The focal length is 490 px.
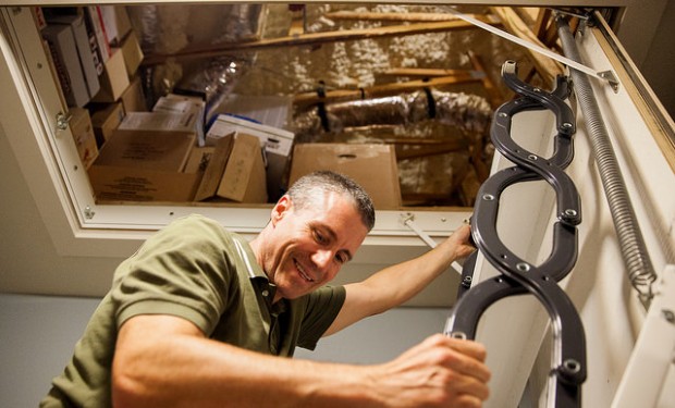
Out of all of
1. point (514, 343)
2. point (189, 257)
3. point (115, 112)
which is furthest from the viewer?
point (115, 112)

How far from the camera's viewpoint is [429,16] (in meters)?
2.66

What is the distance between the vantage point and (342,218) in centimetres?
106

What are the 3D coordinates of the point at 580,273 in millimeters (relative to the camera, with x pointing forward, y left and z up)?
(909, -447, -128)

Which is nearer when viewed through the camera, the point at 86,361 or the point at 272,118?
the point at 86,361

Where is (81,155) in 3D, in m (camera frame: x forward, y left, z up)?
(1.73, 0.90, 0.17)

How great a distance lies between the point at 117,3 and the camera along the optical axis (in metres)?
1.23

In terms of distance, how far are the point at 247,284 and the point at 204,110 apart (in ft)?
5.53

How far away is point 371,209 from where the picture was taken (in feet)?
3.73

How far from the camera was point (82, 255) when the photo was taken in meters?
1.66

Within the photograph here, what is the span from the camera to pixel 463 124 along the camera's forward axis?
2779 mm

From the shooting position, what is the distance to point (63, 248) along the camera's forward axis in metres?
1.64

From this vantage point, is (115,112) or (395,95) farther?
(395,95)

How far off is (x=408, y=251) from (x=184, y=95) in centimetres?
165

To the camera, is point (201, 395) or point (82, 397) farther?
point (82, 397)

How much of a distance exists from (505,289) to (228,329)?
0.56 metres

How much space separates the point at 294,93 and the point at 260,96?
318 mm

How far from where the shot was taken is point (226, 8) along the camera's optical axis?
2.74 m

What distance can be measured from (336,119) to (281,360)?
7.05ft

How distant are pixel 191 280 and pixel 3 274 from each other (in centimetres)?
132

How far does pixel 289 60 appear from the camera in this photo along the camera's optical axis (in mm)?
2969

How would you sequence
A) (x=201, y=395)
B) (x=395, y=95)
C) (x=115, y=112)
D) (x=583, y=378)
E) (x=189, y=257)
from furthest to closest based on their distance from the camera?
(x=395, y=95), (x=115, y=112), (x=189, y=257), (x=201, y=395), (x=583, y=378)

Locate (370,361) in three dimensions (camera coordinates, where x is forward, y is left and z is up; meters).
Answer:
(1.61, -0.11, -0.51)
